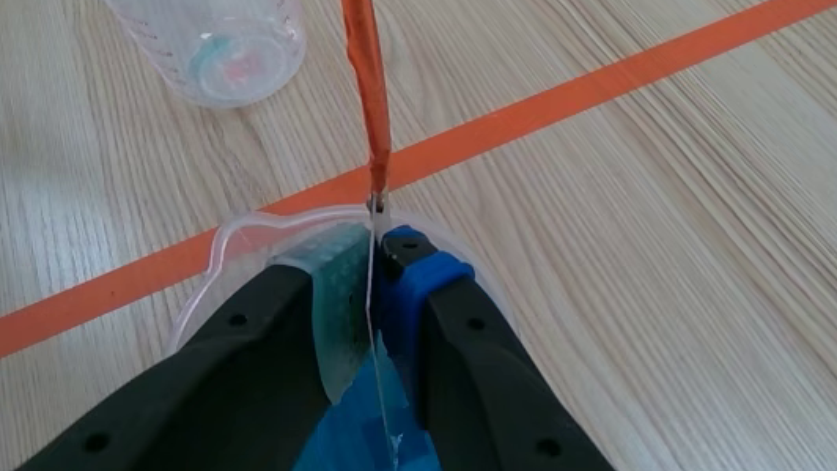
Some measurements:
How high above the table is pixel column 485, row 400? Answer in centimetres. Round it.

16

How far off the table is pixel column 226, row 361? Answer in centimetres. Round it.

16

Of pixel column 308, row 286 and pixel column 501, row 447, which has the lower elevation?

pixel column 308, row 286

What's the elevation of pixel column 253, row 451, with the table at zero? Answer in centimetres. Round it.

15

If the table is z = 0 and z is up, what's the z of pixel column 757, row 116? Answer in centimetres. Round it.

0

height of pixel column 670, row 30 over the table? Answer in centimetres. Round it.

0

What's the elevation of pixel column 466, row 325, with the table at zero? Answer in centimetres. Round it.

15

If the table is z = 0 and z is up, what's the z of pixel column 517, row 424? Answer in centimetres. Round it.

16

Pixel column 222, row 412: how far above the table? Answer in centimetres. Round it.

16

